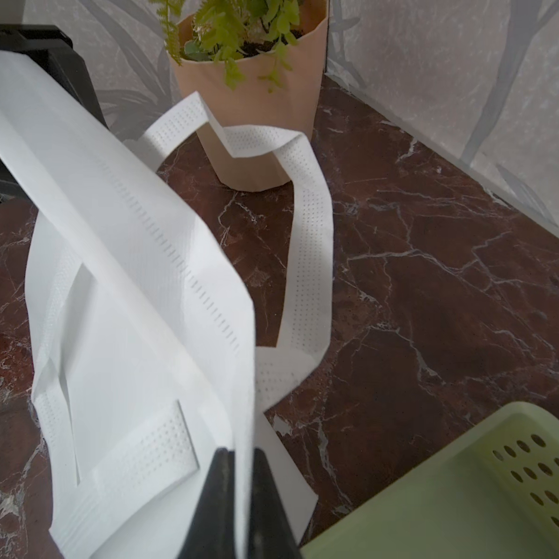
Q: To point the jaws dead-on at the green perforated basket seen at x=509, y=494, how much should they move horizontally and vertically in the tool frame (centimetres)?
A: Aligning the claw with the green perforated basket seen at x=509, y=494 in the tool frame takes 21 centimetres to the right and 16 centimetres down.
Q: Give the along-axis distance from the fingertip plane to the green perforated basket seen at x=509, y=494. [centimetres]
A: The green perforated basket seen at x=509, y=494 is 9 centimetres ahead.
